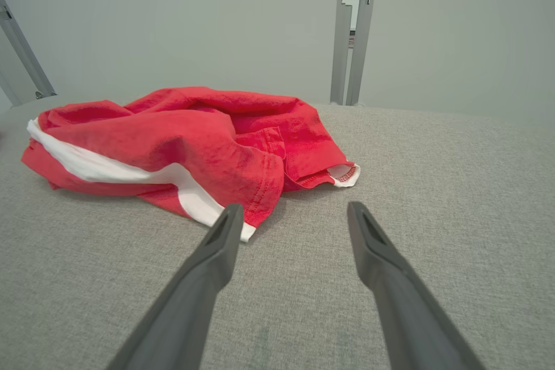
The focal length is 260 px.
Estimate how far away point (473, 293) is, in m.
0.17
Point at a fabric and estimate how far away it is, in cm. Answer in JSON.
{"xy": [491, 194], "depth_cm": 24.2}
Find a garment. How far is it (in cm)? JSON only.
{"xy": [199, 149], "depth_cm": 19.4}
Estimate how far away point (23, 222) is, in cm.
23.3
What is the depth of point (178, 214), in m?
0.23
